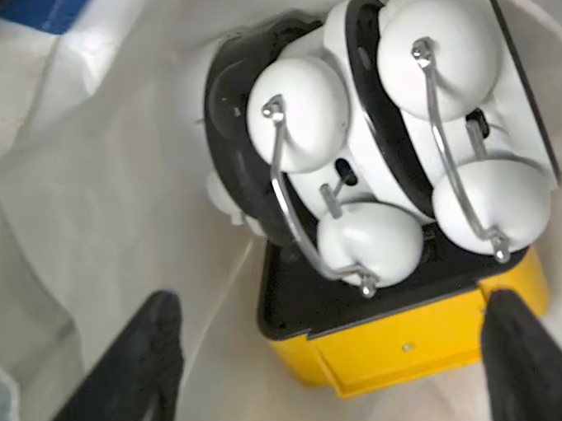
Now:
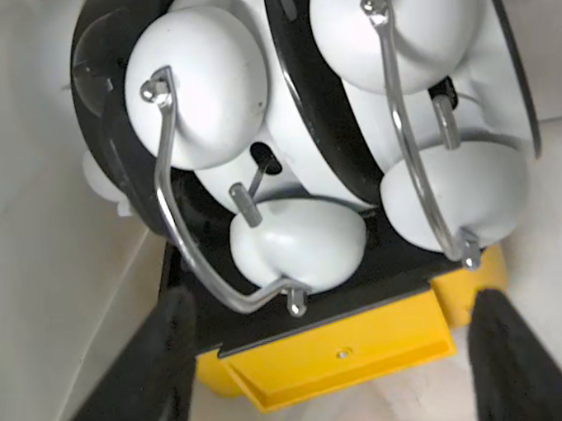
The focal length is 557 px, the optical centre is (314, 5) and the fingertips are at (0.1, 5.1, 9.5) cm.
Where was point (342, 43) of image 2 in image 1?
[400, 82]
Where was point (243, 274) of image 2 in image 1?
[326, 261]
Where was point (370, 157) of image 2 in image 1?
[424, 174]
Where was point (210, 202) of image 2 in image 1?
[302, 207]
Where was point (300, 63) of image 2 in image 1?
[373, 100]
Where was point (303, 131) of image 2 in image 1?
[374, 149]
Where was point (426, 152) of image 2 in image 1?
[462, 168]
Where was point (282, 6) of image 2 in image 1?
[360, 58]
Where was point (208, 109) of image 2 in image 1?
[307, 126]
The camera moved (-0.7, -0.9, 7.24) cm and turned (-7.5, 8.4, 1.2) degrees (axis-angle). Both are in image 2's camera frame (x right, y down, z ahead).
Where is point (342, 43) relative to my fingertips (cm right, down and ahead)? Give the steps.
Same point in image 1: (400, 82)
Lens distortion: small, but non-square pixels can throw off triangulation
Depth by eye: about 14.6 cm
Right of the camera = (x - centre x) * depth / focal length = (342 - 314) * 14.6 / 557 = 0.7 cm
Down from the camera = (y - centre y) * depth / focal length = (43 - 5) * 14.6 / 557 = 1.0 cm
From the fingertips = (right, down, depth) - fingertips = (0.7, 1.0, 14.6) - (0.1, 5.1, 9.5) = (0.6, -4.1, 5.1) cm
Between the fingers? no
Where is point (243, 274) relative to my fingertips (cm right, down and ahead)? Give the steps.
Same point in image 1: (326, 261)
Lens distortion: small
Without the rotation = (326, 261) rotated by (7.5, -8.4, -1.2) degrees = (250, 179)
Shift in y = 179 - 274 = -95 px
Pixels from centre = 179 - 5 = 174 px
Depth = (focal length * move down - pixels from centre * move ahead) / shift = (557 * (-0.9) - 174 * 7.24) / (-95) = (-501.3 - 1259.76) / (-95) = -1761.06 / (-95) = 18.5 cm
Right of the camera: about -2.4 cm
Down from the camera: about 8.4 cm
From the fingertips = (right, down, depth) - fingertips = (-2.4, 8.4, 18.5) - (0.1, 5.1, 9.5) = (-2.5, 3.3, 9.0) cm
Between the fingers? no
